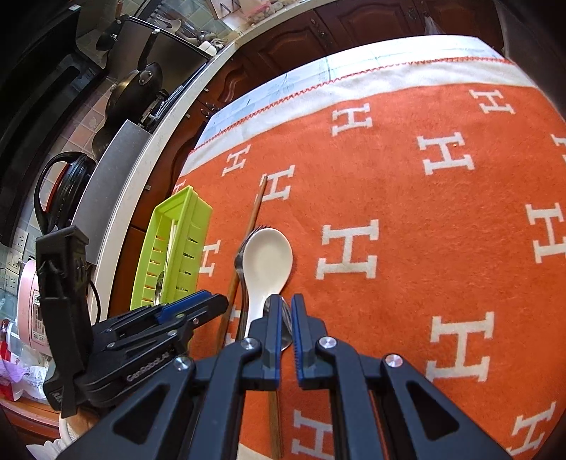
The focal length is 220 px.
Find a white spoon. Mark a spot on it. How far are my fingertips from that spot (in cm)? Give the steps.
Where the fingertips would meet: pixel (285, 303), depth ≈ 12.9 cm
White spoon: pixel (268, 254), depth ≈ 17.5 cm
Ahead = object depth - fingertip depth = 17.5 - 12.9 = 4.6 cm
Right of the fingertips ≈ -1.4 cm
Down from the fingertips ≈ -2.8 cm
Straight-line distance = sqrt(ahead^2 + right^2 + down^2) = sqrt(4.6^2 + (-1.4)^2 + (-2.8)^2) = 5.6 cm
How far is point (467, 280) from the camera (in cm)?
10.0
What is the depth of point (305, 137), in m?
0.229
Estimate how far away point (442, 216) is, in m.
0.122
